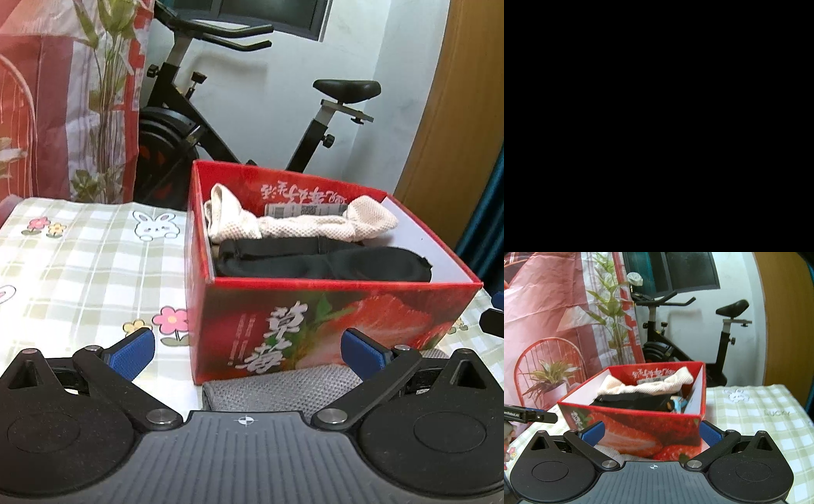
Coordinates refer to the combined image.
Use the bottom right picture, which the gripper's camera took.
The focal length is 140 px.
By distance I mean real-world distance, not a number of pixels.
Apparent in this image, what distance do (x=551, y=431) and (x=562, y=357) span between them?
0.41 metres

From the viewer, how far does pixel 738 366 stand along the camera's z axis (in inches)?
44.24

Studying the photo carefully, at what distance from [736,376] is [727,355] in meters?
0.21

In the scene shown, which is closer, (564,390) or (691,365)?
(691,365)

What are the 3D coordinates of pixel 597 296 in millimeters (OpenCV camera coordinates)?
(-339, -564, 723)

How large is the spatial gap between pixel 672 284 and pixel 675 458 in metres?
1.54

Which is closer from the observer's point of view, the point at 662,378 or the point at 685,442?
the point at 685,442

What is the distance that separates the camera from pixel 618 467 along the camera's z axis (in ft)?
0.18

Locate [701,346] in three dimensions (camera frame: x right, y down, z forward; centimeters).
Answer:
(44.0, -37.7, 122.9)

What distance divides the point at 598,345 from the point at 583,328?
0.481ft

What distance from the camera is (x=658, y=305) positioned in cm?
100.3

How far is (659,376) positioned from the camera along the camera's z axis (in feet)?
1.37

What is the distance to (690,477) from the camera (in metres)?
0.05

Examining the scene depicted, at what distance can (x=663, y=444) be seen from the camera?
0.21 meters

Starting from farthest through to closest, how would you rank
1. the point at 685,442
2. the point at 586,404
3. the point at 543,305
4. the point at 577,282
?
1. the point at 577,282
2. the point at 543,305
3. the point at 586,404
4. the point at 685,442

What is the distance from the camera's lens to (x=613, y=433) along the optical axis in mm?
246

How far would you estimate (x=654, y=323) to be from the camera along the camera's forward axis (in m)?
1.09

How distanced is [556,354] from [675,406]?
2.112ft

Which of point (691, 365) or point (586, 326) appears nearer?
point (691, 365)

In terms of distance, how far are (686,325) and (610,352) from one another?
753mm

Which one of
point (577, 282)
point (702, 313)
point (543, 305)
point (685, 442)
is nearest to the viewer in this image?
point (685, 442)

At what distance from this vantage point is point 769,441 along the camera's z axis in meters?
0.06

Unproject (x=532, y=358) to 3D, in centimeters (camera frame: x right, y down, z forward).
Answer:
(-55.7, -13.6, 48.8)
